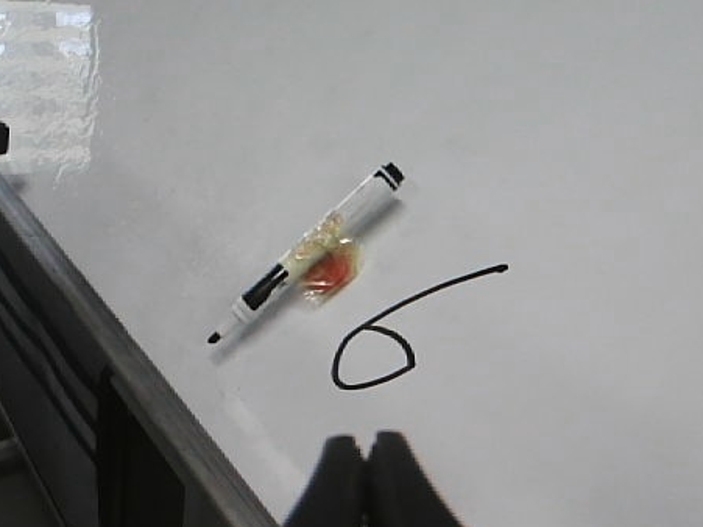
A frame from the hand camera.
Query: What's the depth of the surface at column 639, row 217 in this frame, in metres? Format: JSON
Result: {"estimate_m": 0.363}
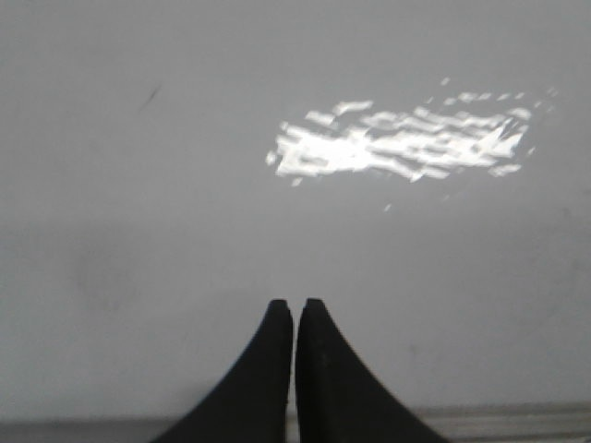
Query: What's the depth of the surface at column 100, row 317 in this frame, in metres? Format: JSON
Result: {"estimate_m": 0.173}
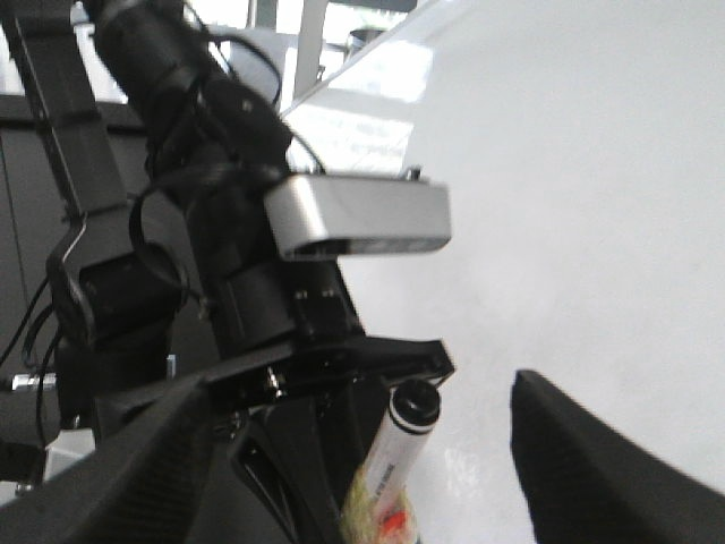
Query: What's the depth of the surface at column 129, row 513 in this frame, in metres? Format: JSON
Result: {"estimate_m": 0.071}
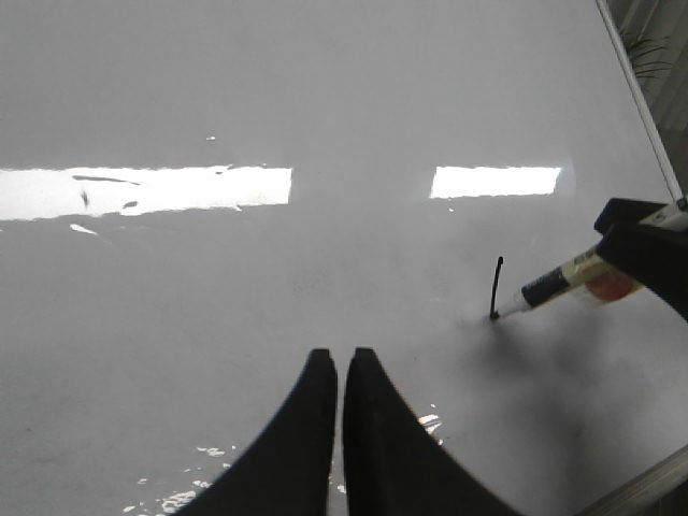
Query: What's the depth of the surface at column 552, row 317 in this frame, in metres? Format: JSON
Result: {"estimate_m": 0.399}
